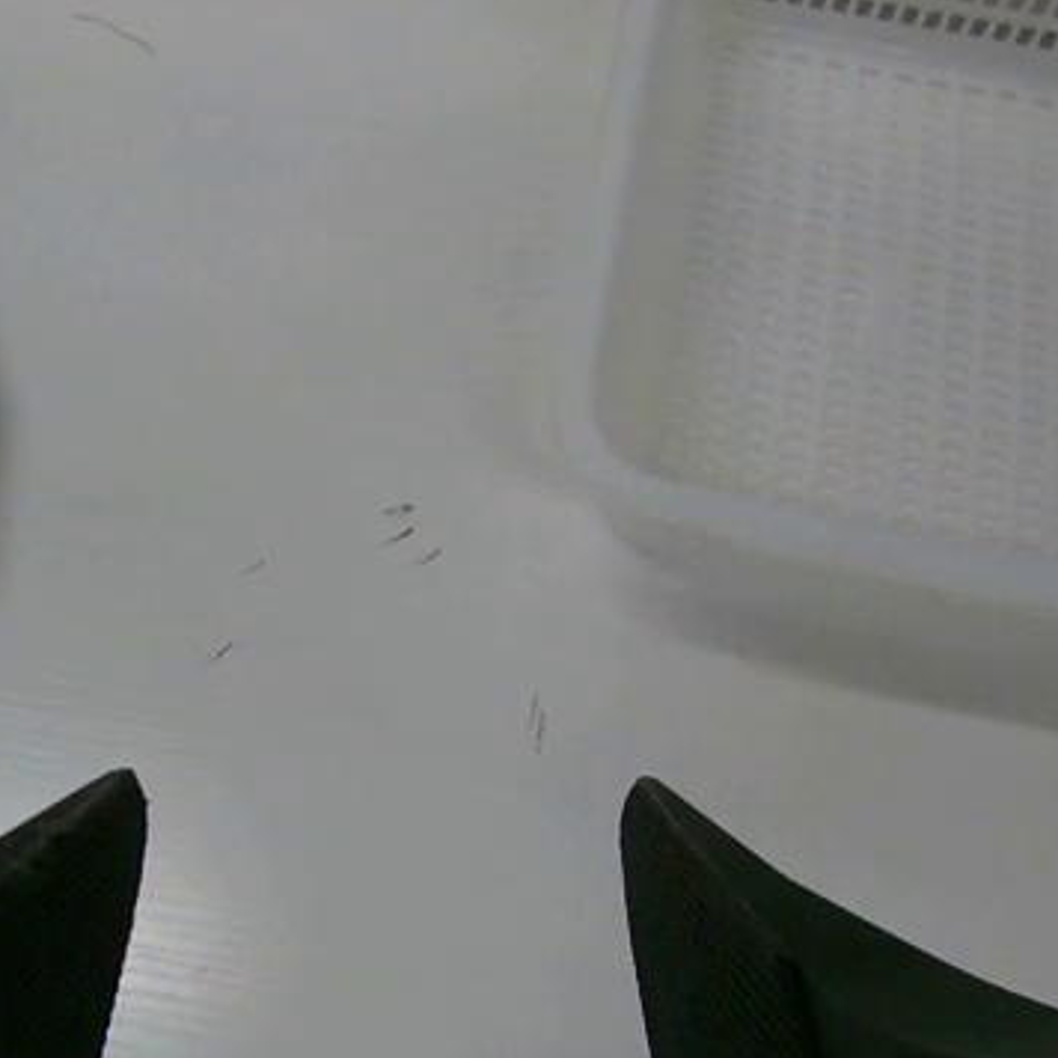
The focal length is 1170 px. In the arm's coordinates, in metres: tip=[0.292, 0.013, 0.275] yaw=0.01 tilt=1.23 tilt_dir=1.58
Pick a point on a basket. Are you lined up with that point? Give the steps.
Basket: pixel (970, 316)
Spot straight below the gripper: (401, 982)
Gap right in the picture ≈ 0.236 m
Gap up in the picture ≈ 0.271 m
Picture right, in the arm's axes = (cos(yaw), sin(yaw)) = (cos(0.01), sin(0.01)) = (1.000, 0.010)
Picture up, in the arm's axes = (-sin(yaw), cos(yaw)) = (-0.010, 1.000)
Move = gap right × picture right + gap up × picture up = 0.236 × (1.000, 0.010) + 0.271 × (-0.010, 1.000) = (0.233, 0.273) m
Goal = tip + move = (0.292, 0.013) + (0.233, 0.273) = (0.525, 0.286) m
Distance to move = √(0.233² + 0.273²) = 0.359 m
Lined up (within 0.02 m)? 0.359 ≥ 0.02, so no
